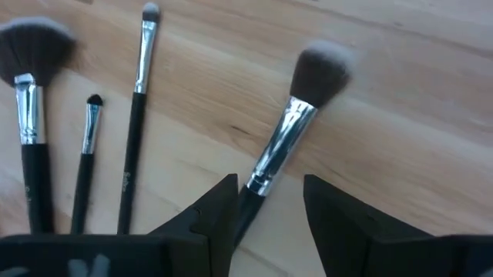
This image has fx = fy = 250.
Query: Is the fan brush at 29,115 positioned to the left or right of the gripper in this frame?
(A) left
(B) right
Result: A
Query: Figure out the distance from the fingertips to the powder brush at 286,138.
Result: 0.021 m.
Query: How far does the arm still need to advance before the fingertips are even with the fan brush at 29,115?
(A) 0.027 m
(B) 0.060 m
Result: B
